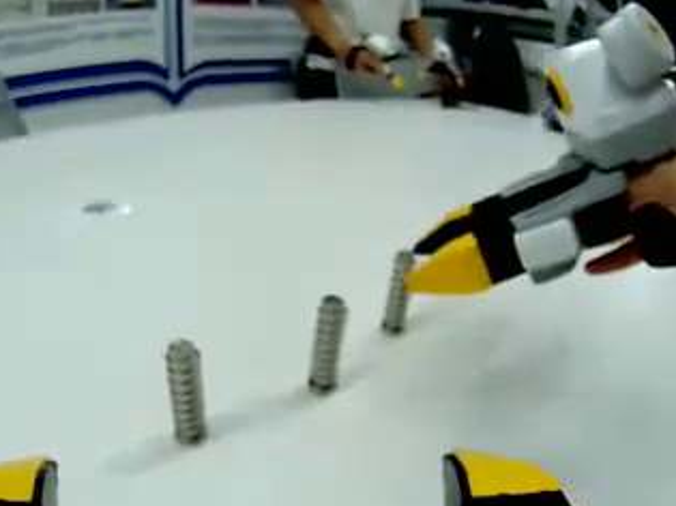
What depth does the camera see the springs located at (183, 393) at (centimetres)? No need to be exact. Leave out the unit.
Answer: 19
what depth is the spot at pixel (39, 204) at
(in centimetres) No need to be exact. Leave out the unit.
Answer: 46
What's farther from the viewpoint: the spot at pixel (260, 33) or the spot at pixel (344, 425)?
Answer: spot at pixel (260, 33)
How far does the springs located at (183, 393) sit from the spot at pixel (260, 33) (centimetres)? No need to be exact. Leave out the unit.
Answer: 258
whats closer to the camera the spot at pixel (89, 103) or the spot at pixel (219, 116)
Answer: spot at pixel (219, 116)
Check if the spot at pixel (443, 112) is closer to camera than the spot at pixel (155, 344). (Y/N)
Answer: N
